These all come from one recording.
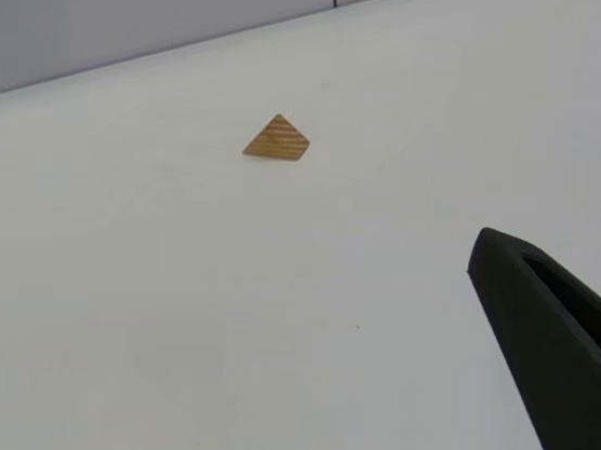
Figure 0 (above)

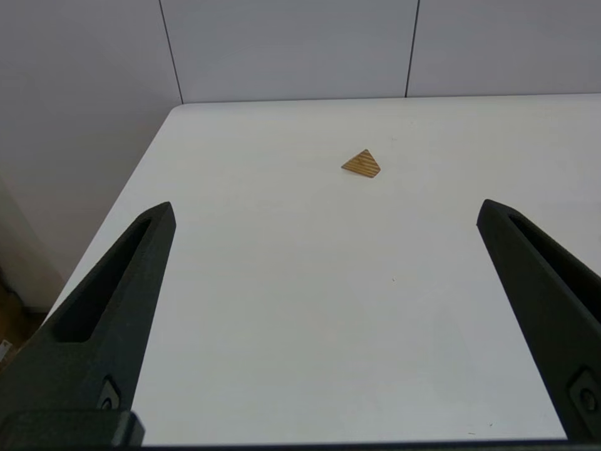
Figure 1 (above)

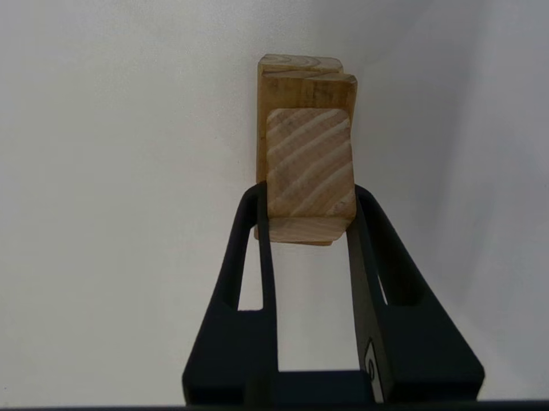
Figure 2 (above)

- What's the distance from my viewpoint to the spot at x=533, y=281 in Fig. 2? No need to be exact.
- The distance from the camera to the spot at x=533, y=281 in Fig. 2 is 18 centimetres.
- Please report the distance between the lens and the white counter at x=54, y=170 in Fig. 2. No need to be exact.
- Along the camera's viewing axis, the white counter at x=54, y=170 in Fig. 2 is 19 centimetres out.
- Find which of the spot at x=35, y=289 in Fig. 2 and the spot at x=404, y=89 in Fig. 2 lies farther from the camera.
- When the spot at x=35, y=289 in Fig. 2 and the spot at x=404, y=89 in Fig. 2 are compared by camera distance, the farther is the spot at x=35, y=289 in Fig. 2.
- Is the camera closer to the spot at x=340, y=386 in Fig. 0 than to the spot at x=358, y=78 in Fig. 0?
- yes
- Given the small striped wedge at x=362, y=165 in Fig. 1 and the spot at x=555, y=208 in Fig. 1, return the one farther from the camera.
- Comparing the spot at x=555, y=208 in Fig. 1 and the small striped wedge at x=362, y=165 in Fig. 1, the more distant object is the small striped wedge at x=362, y=165 in Fig. 1.
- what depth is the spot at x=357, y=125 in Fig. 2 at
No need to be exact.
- Seen from the camera, the spot at x=357, y=125 in Fig. 2 lies at a depth of 16 centimetres.
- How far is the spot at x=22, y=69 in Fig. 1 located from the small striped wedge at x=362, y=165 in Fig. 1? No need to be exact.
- In the real scene, the spot at x=22, y=69 in Fig. 1 and the small striped wedge at x=362, y=165 in Fig. 1 are separated by 62 centimetres, point to point.
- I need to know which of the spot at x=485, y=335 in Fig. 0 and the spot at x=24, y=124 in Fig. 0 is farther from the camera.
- Seen from the camera, of the spot at x=485, y=335 in Fig. 0 and the spot at x=24, y=124 in Fig. 0 the further one is the spot at x=24, y=124 in Fig. 0.
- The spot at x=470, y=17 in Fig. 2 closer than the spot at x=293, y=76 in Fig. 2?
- no
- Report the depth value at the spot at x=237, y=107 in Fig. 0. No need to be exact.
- The z-distance from the camera to the spot at x=237, y=107 in Fig. 0 is 62 centimetres.
